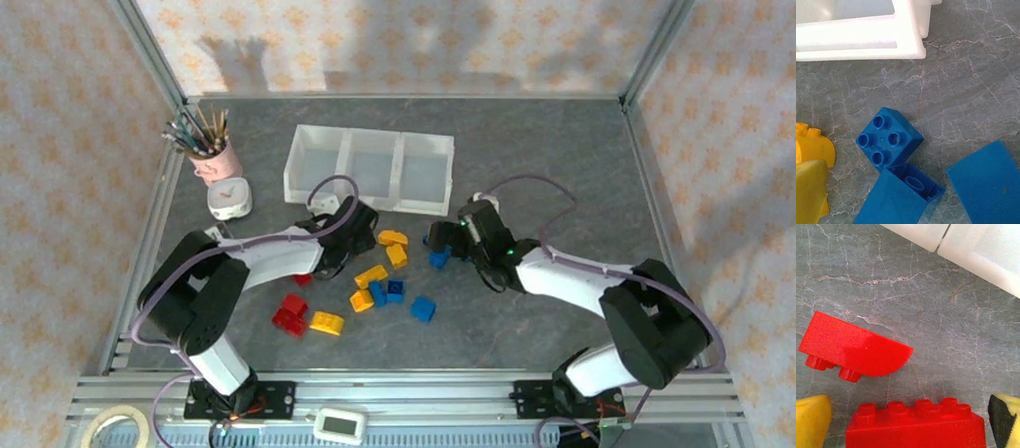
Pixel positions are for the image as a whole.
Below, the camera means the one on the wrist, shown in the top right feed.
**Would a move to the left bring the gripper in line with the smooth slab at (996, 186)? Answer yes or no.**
no

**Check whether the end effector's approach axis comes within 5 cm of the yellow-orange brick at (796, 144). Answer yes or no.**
no

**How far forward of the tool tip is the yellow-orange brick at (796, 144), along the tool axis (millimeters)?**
around 48 mm

